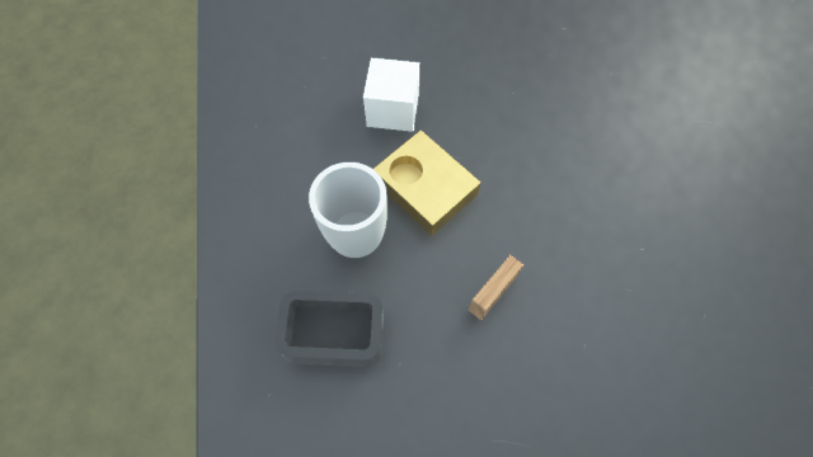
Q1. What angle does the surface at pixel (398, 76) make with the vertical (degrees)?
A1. 90

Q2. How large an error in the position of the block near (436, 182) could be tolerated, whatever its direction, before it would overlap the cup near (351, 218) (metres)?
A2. 0.020

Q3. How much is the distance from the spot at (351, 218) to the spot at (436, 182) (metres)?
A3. 0.086

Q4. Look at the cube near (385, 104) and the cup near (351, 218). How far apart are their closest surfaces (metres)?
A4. 0.086

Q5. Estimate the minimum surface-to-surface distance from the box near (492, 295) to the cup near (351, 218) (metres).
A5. 0.094

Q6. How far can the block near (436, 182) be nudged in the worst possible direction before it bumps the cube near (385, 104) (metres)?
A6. 0.016

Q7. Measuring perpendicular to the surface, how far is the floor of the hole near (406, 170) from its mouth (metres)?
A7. 0.014

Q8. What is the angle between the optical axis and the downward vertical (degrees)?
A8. 24

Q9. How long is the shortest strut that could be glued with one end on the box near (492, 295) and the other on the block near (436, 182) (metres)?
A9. 0.067

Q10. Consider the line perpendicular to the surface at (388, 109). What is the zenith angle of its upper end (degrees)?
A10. 90

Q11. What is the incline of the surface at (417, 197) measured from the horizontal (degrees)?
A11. 1

